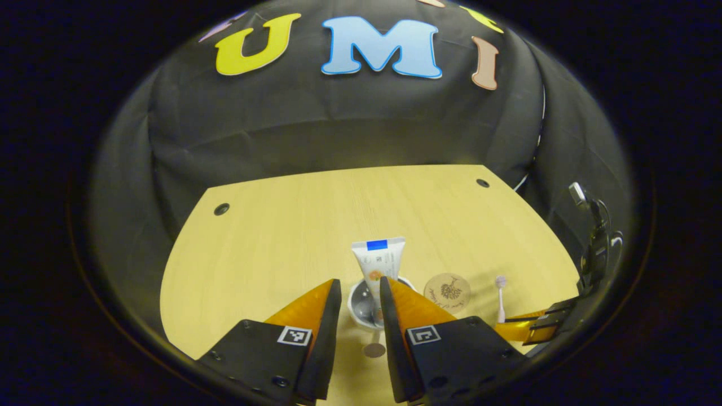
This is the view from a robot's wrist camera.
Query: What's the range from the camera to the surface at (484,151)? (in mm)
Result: Around 594 millimetres.
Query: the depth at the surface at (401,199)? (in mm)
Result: Around 455 millimetres.
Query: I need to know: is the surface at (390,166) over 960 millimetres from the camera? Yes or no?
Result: No.
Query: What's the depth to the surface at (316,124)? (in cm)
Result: Around 52.4 centimetres.
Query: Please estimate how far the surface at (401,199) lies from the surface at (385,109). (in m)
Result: Around 0.355 metres.
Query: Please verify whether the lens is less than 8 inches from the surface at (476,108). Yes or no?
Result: No.
